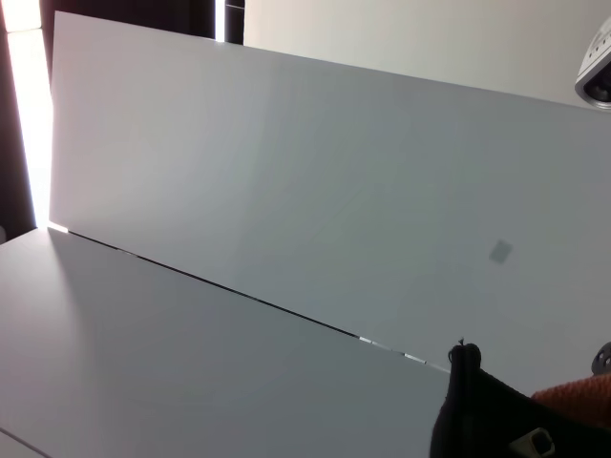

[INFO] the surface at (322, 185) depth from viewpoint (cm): 80.1
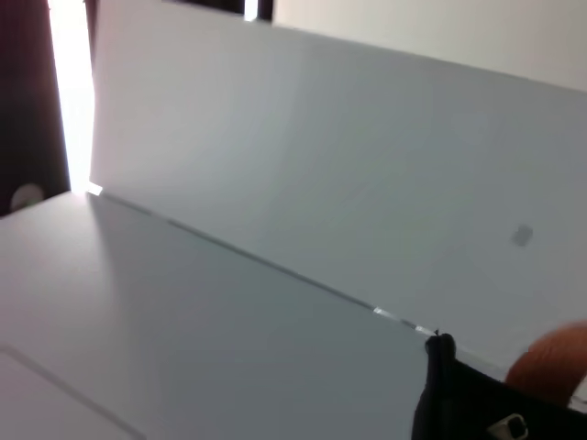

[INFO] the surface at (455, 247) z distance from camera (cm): 75.7
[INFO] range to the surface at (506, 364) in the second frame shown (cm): 76.8
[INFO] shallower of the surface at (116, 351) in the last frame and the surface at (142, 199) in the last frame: surface at (116, 351) in the last frame
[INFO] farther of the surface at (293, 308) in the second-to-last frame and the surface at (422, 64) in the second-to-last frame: surface at (422, 64) in the second-to-last frame
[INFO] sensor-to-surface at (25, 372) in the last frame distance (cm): 66.1
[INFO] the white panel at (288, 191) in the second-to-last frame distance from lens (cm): 83.0
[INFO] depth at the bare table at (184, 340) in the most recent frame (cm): 74.5
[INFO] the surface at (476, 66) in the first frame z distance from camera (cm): 139.8
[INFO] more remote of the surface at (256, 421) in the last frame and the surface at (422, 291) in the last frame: surface at (422, 291) in the last frame
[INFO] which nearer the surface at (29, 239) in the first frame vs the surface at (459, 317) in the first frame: surface at (459, 317) in the first frame
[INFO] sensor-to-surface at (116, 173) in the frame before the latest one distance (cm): 96.8
